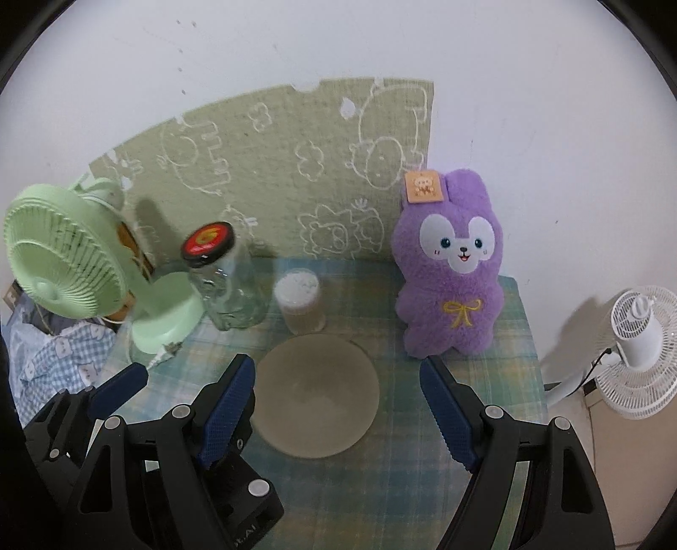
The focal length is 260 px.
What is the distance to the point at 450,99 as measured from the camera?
0.21 metres

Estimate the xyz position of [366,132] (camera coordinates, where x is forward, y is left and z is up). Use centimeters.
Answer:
(26.0, -3.4, 18.0)

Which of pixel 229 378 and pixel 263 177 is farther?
pixel 263 177

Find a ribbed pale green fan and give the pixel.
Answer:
(68, 262)

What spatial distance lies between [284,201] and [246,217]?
7.2cm

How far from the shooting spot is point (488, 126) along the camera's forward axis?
0.22 metres

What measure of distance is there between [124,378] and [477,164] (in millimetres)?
401

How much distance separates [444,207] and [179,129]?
1.182ft

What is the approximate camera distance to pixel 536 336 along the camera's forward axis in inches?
19.83

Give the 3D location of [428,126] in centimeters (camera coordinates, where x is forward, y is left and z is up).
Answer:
(24.1, -10.4, 18.5)

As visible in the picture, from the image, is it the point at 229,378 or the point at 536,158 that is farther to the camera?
the point at 536,158

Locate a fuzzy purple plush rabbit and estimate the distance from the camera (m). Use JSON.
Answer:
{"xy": [451, 271], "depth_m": 0.250}

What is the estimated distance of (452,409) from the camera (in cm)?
7.9

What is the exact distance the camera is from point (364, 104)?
0.23m

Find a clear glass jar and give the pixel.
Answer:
(224, 284)

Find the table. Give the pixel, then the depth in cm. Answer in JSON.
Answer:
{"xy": [520, 345], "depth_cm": 29.0}

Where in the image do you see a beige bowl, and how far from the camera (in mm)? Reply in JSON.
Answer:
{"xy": [315, 396], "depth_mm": 251}

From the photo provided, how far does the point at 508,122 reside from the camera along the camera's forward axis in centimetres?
20.8

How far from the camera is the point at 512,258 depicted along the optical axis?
14.01 inches

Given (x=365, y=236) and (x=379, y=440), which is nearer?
(x=379, y=440)

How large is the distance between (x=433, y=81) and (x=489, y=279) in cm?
22.7

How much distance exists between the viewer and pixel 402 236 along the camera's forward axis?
27.9 cm
